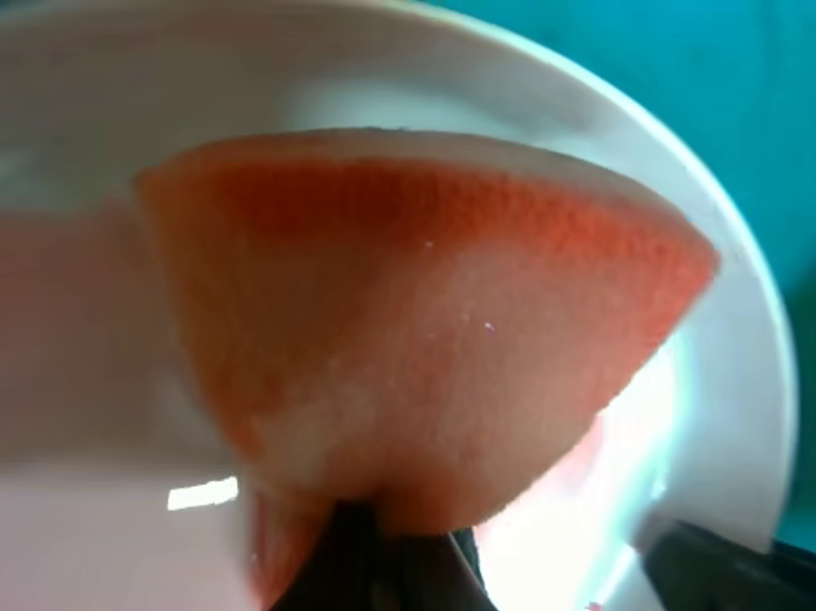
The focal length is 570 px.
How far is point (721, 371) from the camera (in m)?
0.120
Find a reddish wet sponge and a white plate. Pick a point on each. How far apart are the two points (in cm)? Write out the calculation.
Reddish wet sponge: at (437, 282), depth ~ 8.7 cm
White plate: at (9, 111), depth ~ 7.4 cm
Difference in the image plane ~ 6.2 cm
Depth difference = 8.7 - 7.4 = 1.3 cm
Distance = sqrt(difference in the image plane**2 + depth difference**2) = sqrt(6.2**2 + 1.3**2) = 6.3 cm
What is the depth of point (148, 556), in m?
0.106
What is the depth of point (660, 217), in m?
0.101
